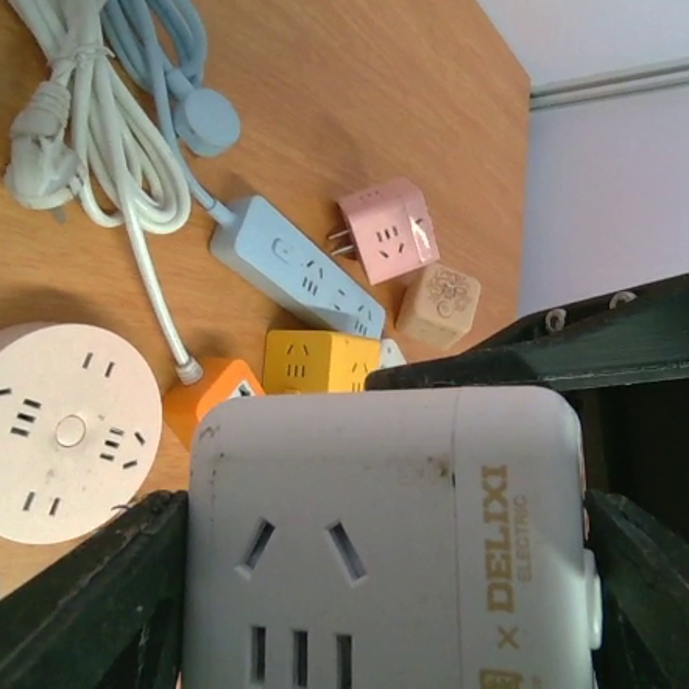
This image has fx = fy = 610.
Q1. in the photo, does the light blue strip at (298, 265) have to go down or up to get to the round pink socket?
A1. Down.

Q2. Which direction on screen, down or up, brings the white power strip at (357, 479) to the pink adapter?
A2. Up.

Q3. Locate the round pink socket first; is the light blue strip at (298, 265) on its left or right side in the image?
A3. Right.

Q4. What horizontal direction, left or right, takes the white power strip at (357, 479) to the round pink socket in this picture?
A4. Left.

